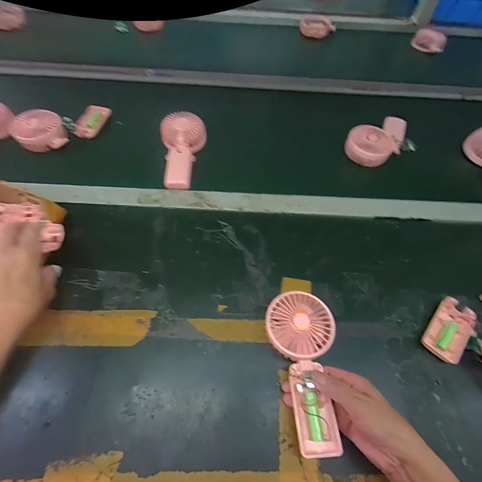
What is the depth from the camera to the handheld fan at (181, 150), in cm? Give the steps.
Edge pixels: (181, 111), (187, 189)
True size across the view ≈ 15.3 cm
Size in the image = sqrt((187 - 181)^2 + (189 - 111)^2) = 78 px
Focal length ≈ 280 px
Depth = focal length * true size / size in the image = 280 * 15.3 / 78 = 54.9 cm
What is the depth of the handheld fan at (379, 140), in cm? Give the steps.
Edge pixels: (344, 150), (406, 132)
True size across the view ≈ 13.6 cm
Size in the image = sqrt((406 - 344)^2 + (150 - 132)^2) = 65 px
Depth = focal length * true size / size in the image = 280 * 13.6 / 65 = 58.6 cm
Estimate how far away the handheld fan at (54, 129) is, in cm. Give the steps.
Edge pixels: (7, 127), (107, 120)
True size across the view ≈ 20.9 cm
Size in the image = sqrt((107 - 7)^2 + (127 - 120)^2) = 100 px
Depth = focal length * true size / size in the image = 280 * 20.9 / 100 = 58.5 cm
